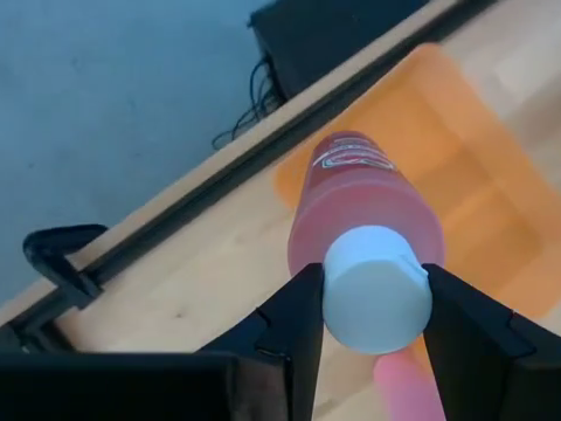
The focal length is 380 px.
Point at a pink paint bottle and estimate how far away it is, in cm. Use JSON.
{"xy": [367, 227], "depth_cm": 10.7}
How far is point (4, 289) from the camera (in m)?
1.121
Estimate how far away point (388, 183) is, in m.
0.117
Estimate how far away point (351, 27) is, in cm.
72.5
